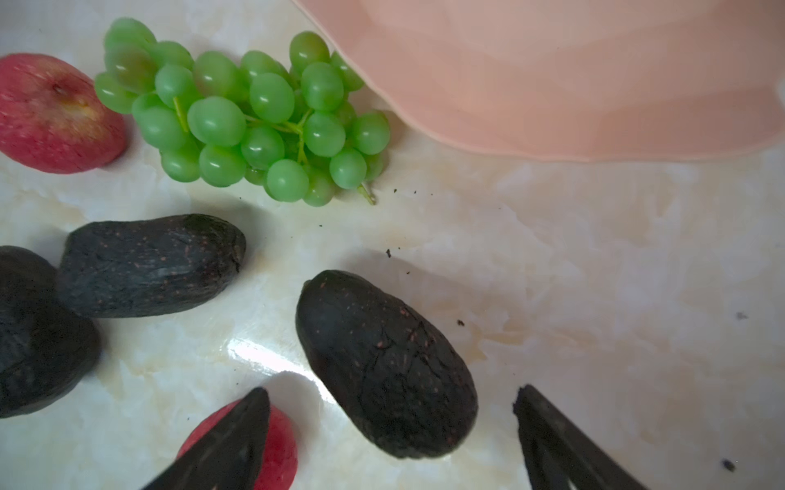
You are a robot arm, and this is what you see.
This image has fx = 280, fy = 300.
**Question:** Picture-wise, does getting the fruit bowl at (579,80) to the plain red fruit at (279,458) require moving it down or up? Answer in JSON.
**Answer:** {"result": "down"}

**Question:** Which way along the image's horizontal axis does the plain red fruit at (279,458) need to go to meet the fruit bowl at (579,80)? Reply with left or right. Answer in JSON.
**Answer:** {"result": "right"}

